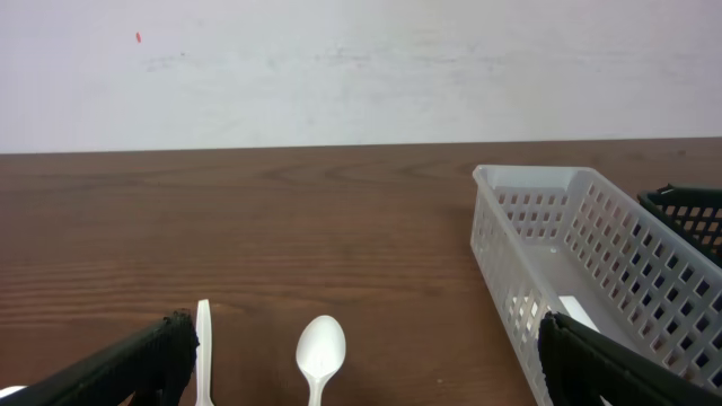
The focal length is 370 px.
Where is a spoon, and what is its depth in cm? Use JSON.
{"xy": [322, 342], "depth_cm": 28.4}
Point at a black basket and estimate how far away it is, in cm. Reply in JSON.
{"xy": [685, 206], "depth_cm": 35.7}
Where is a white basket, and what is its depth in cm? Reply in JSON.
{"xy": [570, 243], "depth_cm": 37.7}
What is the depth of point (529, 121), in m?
0.628
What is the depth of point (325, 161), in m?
0.558
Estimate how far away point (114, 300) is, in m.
0.316
